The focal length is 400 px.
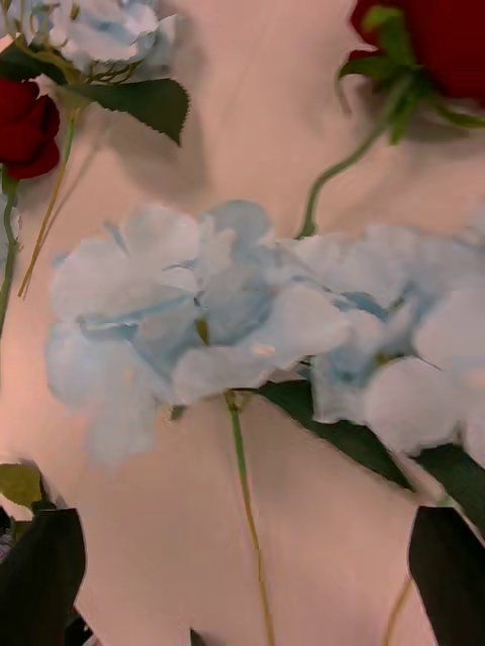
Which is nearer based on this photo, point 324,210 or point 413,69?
point 413,69

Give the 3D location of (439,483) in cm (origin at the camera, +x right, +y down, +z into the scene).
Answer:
(10.4, 8.3, 20.4)

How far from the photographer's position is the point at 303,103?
23.3cm

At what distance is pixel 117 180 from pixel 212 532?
10.86 inches

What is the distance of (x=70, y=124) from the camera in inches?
13.27

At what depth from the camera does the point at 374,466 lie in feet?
0.706

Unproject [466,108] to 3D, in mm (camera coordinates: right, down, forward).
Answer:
(105, -99, 181)

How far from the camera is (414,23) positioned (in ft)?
0.493

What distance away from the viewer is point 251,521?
0.868 ft

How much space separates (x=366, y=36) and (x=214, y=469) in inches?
10.26

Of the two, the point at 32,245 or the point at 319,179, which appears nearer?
the point at 319,179

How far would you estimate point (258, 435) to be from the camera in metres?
0.259

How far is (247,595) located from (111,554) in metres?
0.134

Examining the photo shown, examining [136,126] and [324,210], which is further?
[136,126]

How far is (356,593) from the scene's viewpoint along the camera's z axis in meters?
0.230

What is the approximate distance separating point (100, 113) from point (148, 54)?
3.61 inches

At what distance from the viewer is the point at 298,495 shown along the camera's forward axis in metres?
0.246

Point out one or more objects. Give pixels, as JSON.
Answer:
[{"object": "pale heads", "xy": [202, 323]}]
